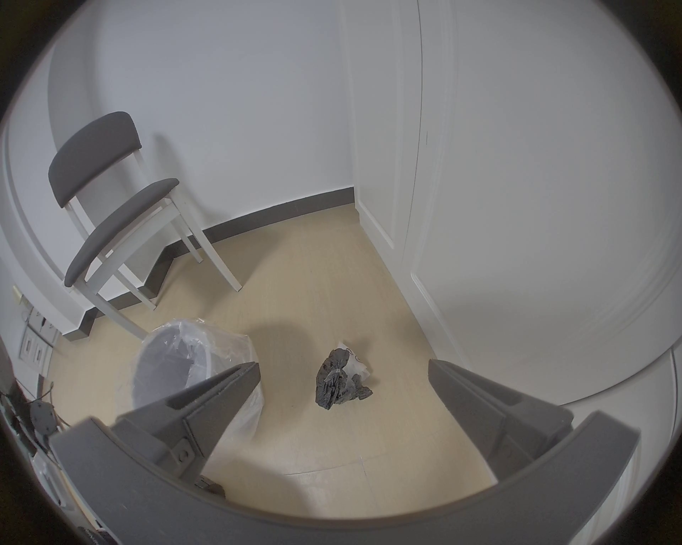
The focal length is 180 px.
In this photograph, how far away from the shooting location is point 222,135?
55.0 cm

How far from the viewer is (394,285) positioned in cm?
59.5

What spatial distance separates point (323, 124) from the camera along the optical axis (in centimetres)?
63.9

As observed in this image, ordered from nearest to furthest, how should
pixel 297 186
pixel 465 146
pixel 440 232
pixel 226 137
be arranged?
pixel 465 146
pixel 440 232
pixel 226 137
pixel 297 186

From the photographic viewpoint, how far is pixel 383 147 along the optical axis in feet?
1.219

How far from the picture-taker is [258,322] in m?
0.548

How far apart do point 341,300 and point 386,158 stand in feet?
1.369

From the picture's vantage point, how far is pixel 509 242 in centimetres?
15.9

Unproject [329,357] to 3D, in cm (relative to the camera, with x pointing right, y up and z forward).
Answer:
(-2.3, -16.2, 33.9)

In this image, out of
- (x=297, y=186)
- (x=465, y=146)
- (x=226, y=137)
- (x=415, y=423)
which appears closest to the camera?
(x=465, y=146)

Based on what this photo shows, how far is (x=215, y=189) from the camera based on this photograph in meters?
0.697

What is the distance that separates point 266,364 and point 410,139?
62.1 centimetres

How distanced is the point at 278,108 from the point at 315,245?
0.592 metres

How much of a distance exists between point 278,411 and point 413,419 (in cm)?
32.5

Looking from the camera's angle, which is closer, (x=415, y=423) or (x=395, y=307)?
(x=415, y=423)

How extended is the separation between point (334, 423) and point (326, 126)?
1.017 m

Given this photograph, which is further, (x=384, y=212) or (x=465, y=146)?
(x=384, y=212)

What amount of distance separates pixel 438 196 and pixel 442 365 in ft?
0.874

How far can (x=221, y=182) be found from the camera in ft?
2.253

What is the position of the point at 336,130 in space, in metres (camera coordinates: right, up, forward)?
(-0.023, 0.622, 0.671)

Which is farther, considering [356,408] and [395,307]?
[395,307]

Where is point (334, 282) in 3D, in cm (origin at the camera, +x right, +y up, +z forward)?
(-2.3, -3.1, 62.6)

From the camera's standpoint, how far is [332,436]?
332 mm
